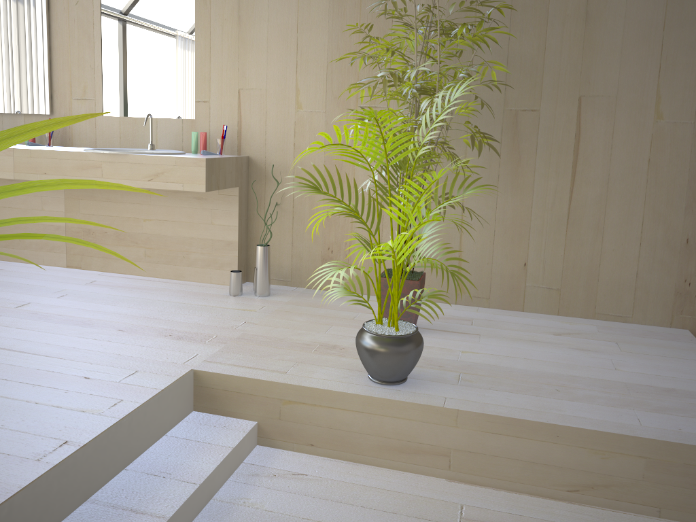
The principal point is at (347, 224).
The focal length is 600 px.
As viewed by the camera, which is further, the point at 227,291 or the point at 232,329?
the point at 227,291

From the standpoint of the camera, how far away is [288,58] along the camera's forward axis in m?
3.47

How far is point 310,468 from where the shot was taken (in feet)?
7.04

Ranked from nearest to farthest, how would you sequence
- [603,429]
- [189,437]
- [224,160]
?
[603,429] < [189,437] < [224,160]

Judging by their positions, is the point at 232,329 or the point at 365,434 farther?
the point at 232,329

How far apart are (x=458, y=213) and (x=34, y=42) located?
2904mm

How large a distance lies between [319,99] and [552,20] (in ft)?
4.29

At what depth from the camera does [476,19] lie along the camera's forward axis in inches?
125

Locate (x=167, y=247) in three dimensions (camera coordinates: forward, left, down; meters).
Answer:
(3.68, 1.10, 0.14)

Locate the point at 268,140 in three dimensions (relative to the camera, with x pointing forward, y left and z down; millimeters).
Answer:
(3564, 469, -501)

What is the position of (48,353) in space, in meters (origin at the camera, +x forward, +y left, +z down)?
(2.42, 1.21, 0.52)

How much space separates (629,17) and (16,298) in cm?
345

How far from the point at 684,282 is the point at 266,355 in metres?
2.15

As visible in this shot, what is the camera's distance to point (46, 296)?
3.24m

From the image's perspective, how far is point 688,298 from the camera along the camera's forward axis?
10.1 ft

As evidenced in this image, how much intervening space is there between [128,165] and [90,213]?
0.76 m

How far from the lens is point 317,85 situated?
3441mm

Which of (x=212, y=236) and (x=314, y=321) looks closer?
(x=314, y=321)

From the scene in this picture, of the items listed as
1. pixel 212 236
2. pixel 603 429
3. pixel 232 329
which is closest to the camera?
pixel 603 429

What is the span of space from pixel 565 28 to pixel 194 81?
2.12 metres

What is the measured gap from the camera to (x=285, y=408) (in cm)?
224

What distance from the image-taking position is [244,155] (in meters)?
3.60

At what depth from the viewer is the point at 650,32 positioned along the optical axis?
117 inches
